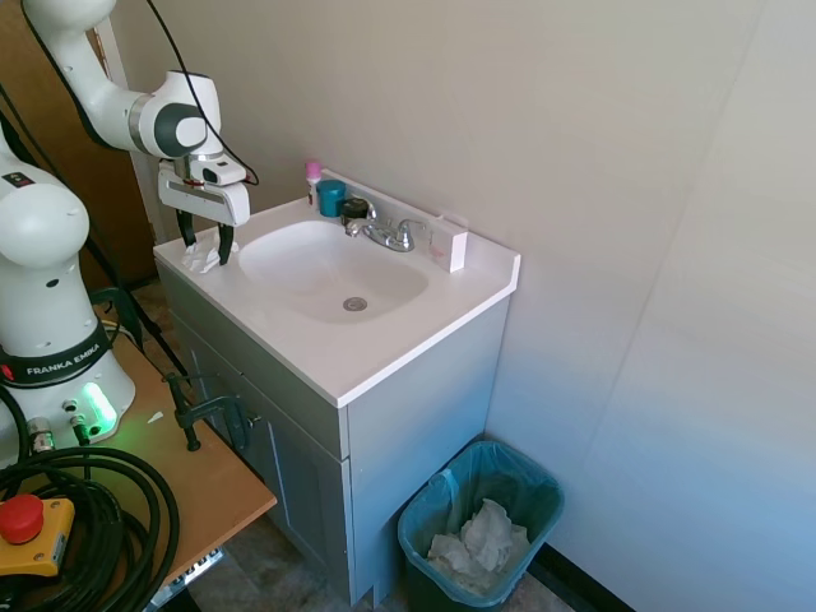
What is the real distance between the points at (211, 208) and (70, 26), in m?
0.357
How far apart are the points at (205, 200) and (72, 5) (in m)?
0.375
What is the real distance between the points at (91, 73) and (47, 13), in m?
0.135
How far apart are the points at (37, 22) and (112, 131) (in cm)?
16.7
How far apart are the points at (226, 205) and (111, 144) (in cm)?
19.9
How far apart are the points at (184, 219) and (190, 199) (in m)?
0.061
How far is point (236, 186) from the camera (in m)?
0.917
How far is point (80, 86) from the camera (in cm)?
75.2
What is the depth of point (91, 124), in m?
0.796
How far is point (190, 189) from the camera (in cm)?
94.9
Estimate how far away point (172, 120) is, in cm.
77.9
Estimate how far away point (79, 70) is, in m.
0.735
